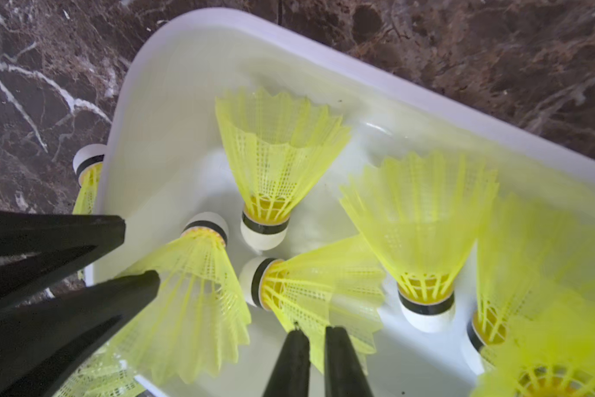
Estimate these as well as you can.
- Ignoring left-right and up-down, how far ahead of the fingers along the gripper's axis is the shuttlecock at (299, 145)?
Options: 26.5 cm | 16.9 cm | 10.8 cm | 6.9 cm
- 6.9 cm
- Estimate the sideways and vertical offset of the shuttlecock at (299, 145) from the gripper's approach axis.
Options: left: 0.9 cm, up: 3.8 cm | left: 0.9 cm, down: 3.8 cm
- left: 0.9 cm, up: 3.8 cm
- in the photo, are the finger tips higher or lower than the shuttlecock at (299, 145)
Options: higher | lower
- lower
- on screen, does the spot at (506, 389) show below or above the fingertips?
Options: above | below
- below
